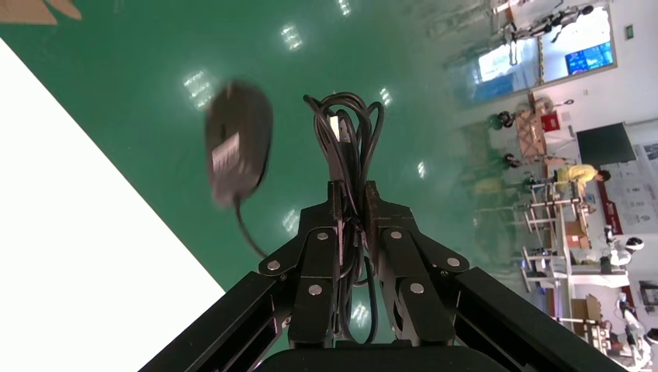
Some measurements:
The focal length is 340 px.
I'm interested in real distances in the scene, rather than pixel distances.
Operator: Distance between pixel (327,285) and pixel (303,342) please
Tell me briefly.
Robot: Looks like 2.0 cm.
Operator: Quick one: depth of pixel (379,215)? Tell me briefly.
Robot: Roughly 12.9 cm.
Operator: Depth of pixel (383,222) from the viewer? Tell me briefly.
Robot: Close to 12.4 cm.
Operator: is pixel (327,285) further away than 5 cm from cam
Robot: Yes
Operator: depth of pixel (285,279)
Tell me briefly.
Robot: That's 10.1 cm.
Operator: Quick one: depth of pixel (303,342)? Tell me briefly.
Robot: 7.5 cm, roughly.
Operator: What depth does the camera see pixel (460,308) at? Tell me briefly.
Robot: 9.5 cm.
